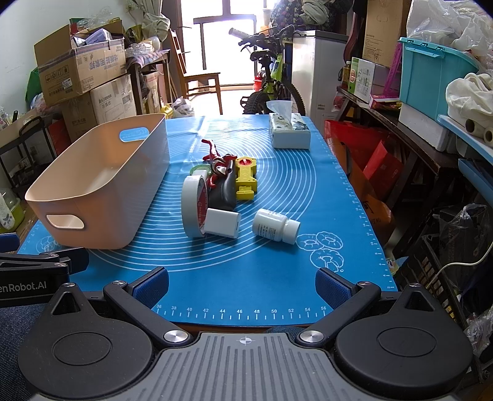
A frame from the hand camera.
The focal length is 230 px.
Operator: Is the white bottle at pixel (273, 226) or the beige bin at pixel (93, 196) the nearer one?
Robot: That's the beige bin.
Operator: Using depth, how far is the tissue box at pixel (285, 135) from the white block at pixel (223, 223)?
Robot: About 29.9 cm apart.
Operator: The white bottle at pixel (273, 226) width?
Robot: About 3.5 cm across.
Operator: how far the white bottle at pixel (273, 226) from the beige bin at pixel (93, 196)
Robot: The distance is about 23.0 cm.
